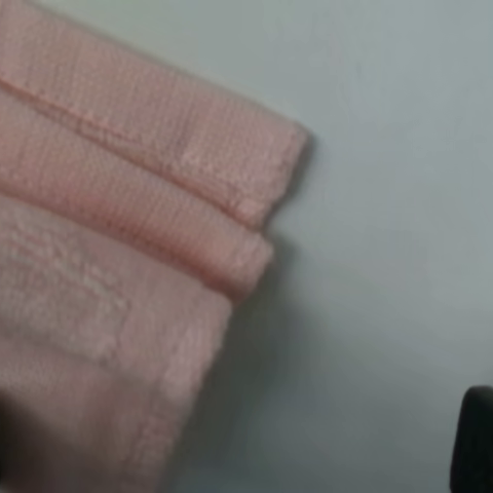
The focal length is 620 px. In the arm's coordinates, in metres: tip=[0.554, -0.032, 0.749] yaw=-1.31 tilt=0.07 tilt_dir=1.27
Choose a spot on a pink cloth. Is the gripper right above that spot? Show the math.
Pink cloth: at (73, 195)
Where the gripper would land: (213, 363)
Error right in the picture ≈ -0.027 m
Error up in the picture ≈ 0.038 m
Picture right, in the arm's axes = (cos(yaw), sin(yaw)) = (cos(-1.31), sin(-1.31)) = (0.258, -0.966)
Picture up, in the arm's axes = (-sin(yaw), cos(yaw)) = (0.966, 0.258)
Move = error right × picture right + error up × picture up = -0.027 × (0.258, -0.966) + 0.038 × (0.966, 0.258) = (0.030, 0.036) m
Target = tip + move = (0.554, -0.032) + (0.030, 0.036) = (0.584, 0.004) m
Length of the move = √(0.030² + 0.036²) = 0.047 m
Lined up (within 0.02 m)? 0.047 ≥ 0.02, so no
